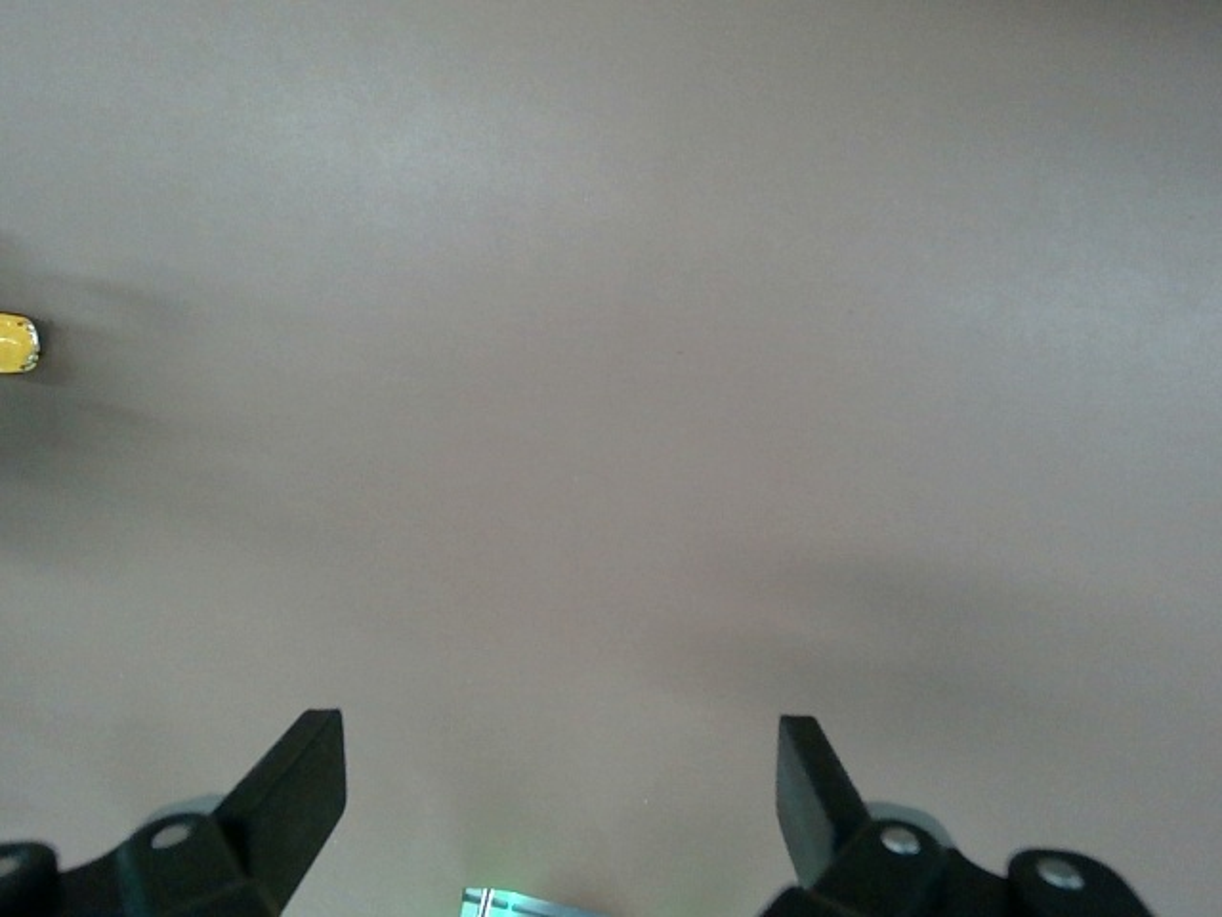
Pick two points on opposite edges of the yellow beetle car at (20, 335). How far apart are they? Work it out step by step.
Real size ≈ 4.3 cm
Endpoints: (20, 316), (20, 371)
Size in pixels = 371 - 316 = 55 px
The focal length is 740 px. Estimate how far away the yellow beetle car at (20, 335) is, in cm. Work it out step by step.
Distance from the camera = focal length · real size / size in pixels = 740 · 4.3 / 55 = 57.9 cm
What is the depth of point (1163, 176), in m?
0.52
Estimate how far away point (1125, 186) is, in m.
0.52
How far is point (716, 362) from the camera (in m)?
0.56
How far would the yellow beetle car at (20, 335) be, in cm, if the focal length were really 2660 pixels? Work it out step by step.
Distance from the camera = focal length · real size / size in pixels = 2660 · 4.3 / 55 = 208.0 cm
